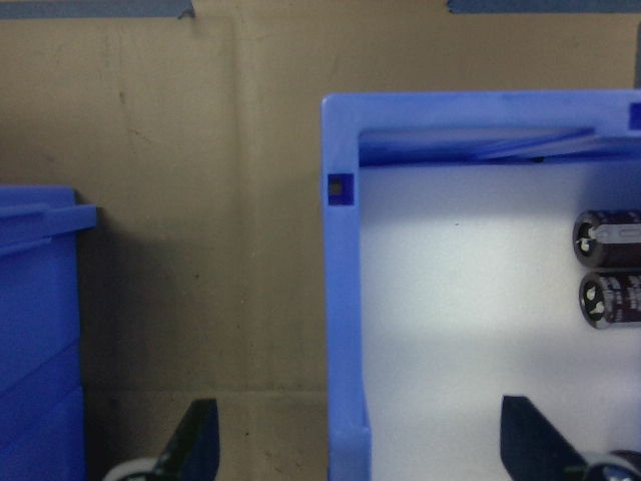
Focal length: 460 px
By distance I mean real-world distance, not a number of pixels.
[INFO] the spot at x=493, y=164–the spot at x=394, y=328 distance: 111 mm
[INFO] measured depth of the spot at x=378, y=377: 278 mm
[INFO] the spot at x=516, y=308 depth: 276 mm
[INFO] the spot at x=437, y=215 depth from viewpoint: 270 mm
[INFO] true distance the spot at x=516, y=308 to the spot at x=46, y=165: 292 mm
